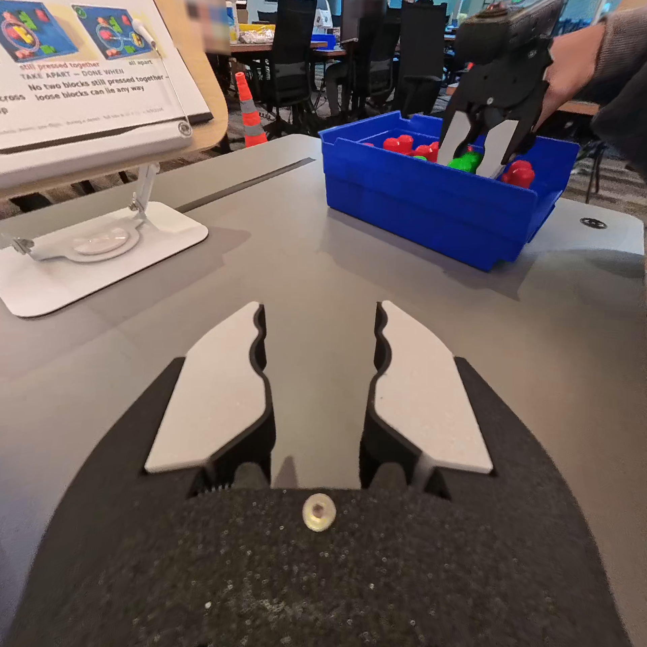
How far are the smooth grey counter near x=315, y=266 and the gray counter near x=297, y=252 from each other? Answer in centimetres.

About 3.9 cm

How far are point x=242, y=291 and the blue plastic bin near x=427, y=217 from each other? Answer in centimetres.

About 24.4 cm

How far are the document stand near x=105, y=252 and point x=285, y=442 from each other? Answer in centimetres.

About 33.0 cm

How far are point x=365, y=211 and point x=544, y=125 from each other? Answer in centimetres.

About 152.7 cm

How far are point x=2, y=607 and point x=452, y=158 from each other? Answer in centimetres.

About 51.9 cm

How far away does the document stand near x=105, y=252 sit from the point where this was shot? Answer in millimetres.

About 336 mm

